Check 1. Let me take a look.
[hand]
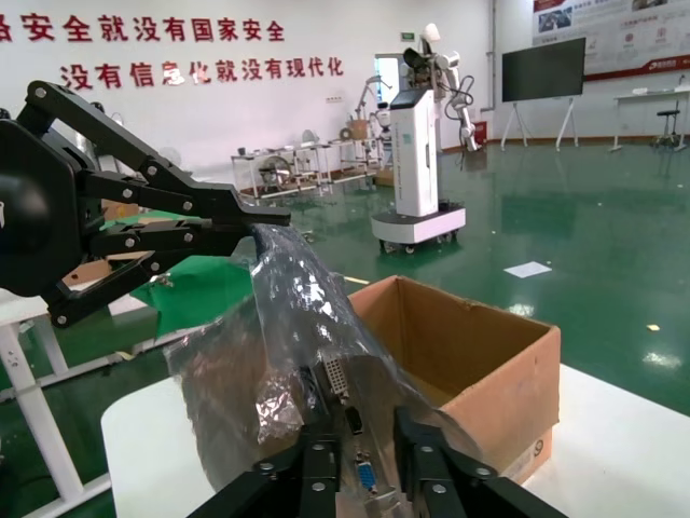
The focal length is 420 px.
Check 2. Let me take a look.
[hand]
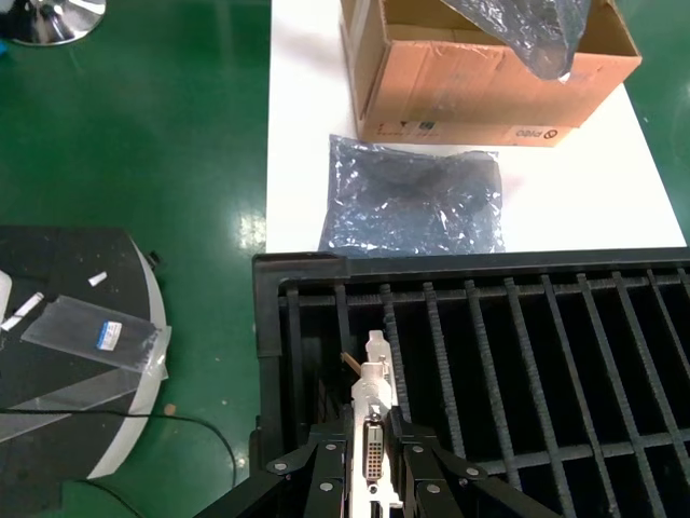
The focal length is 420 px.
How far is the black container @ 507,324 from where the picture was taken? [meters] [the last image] about 0.38m
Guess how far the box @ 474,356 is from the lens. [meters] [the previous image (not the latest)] about 0.52m
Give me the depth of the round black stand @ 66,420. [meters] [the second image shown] about 0.73m
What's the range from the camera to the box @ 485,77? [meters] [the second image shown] about 0.48m
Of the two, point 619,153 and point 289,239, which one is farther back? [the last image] point 619,153
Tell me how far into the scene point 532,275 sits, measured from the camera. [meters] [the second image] about 0.39m
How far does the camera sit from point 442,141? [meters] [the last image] about 0.59m
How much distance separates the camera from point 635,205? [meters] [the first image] about 3.72m
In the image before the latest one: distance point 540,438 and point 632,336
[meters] about 1.83m
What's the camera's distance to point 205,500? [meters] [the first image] about 0.47m
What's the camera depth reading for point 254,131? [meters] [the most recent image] about 1.37m
